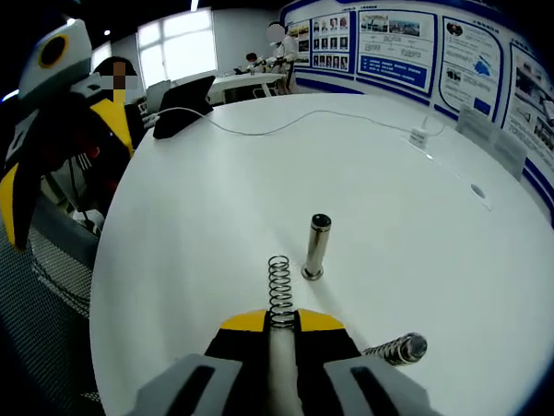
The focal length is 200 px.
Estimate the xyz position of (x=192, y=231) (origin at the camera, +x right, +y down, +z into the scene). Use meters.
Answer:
(-0.084, 0.023, 0.178)

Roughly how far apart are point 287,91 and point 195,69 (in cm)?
262.6

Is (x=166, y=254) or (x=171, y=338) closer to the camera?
(x=171, y=338)

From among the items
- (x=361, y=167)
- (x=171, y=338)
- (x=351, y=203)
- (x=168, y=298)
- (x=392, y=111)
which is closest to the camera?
(x=171, y=338)

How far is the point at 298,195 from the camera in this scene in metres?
0.211

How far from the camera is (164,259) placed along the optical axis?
15.4 cm

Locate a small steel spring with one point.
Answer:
[278, 284]

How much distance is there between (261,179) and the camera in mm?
235

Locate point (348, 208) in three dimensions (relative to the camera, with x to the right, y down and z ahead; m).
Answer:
(0.074, 0.000, 0.191)

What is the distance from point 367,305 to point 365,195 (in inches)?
5.12

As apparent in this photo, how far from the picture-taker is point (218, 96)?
351.5 cm

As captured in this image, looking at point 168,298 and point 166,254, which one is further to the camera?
point 166,254

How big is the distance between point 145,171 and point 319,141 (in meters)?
0.313

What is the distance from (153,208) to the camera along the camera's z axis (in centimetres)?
21.0

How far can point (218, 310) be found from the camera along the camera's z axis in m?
0.122

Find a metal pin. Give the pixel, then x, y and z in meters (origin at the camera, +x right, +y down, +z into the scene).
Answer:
(313, 246), at (0.022, 0.023, 0.113)

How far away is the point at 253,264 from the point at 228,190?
10.5cm

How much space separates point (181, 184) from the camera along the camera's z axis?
242 mm

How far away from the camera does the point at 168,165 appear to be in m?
0.289
